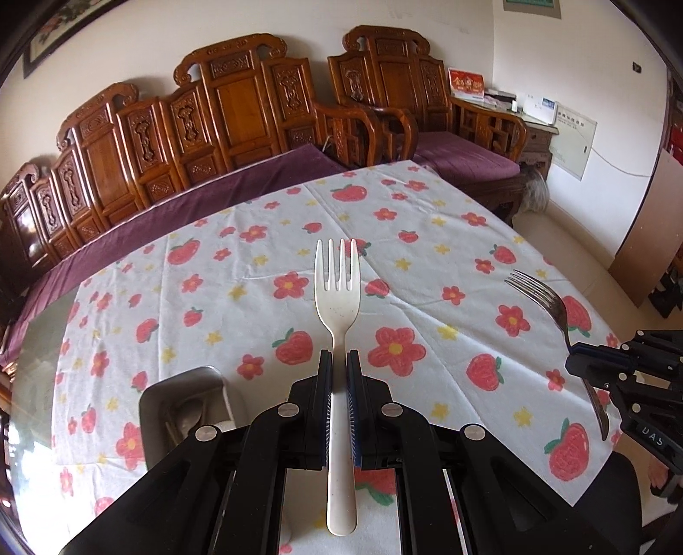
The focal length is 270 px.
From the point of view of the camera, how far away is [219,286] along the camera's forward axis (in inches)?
16.03

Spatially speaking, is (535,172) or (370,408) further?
(535,172)

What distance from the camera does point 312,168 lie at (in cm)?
95.4

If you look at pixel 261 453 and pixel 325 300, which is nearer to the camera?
pixel 261 453

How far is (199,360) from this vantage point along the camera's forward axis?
0.31m

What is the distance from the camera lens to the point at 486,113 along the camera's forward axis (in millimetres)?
1019

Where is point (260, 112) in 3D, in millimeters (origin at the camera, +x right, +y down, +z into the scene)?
(-360, -750, 993)

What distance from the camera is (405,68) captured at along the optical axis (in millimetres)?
1076

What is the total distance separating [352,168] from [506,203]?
2.535 ft

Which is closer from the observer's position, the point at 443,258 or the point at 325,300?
the point at 325,300

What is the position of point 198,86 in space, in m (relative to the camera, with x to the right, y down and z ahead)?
(-0.624, -0.856, 0.821)

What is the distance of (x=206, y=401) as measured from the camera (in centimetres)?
26.9

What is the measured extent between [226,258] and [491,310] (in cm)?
44.9

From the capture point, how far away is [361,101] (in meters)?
1.12

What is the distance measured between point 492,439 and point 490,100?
1886 millimetres

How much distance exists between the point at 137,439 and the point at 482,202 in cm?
126.1

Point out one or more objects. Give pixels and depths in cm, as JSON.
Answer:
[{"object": "tablecloth", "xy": [427, 266], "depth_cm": 40.3}, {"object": "cream-white speckled fork", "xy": [338, 301], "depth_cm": 14.5}]

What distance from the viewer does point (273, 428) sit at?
0.07 meters
